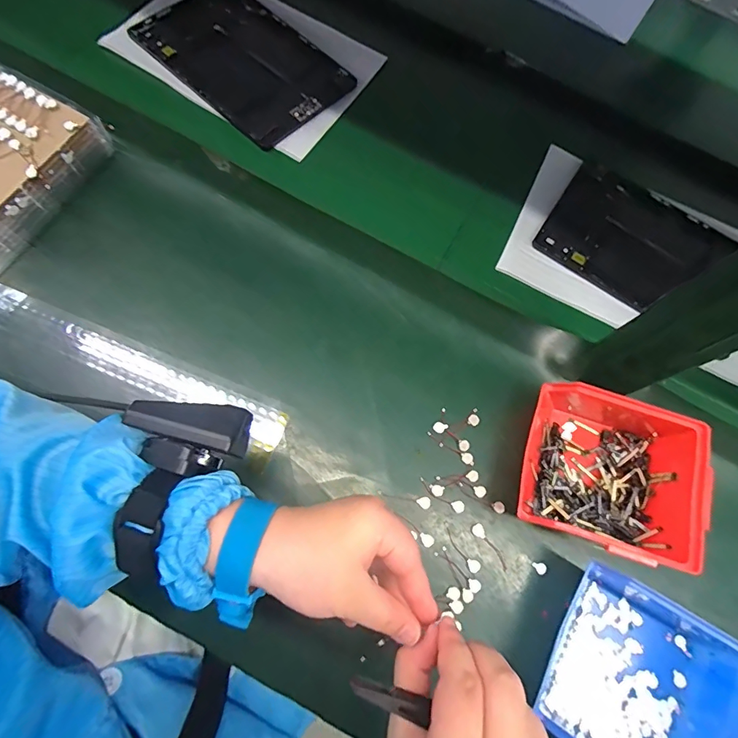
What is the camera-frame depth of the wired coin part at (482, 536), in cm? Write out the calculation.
Edges: (474, 524), (506, 571)
Real span parallel to the image plane ≈ 4.9 cm
Span in pixels = √((506 − 474)² + (571 − 524)²) = 57 px
Focal length ≈ 430 px
Depth = focal length × real span ÷ span in pixels = 430 × 4.9 ÷ 57 = 37.0 cm
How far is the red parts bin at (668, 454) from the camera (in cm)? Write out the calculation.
Edges: (525, 443), (712, 503)
Real span parallel to the image plane ≈ 16.8 cm
Span in pixels = √((712 − 525)² + (503 − 443)²) = 196 px
Depth = focal length × real span ÷ span in pixels = 430 × 16.8 ÷ 196 = 36.9 cm
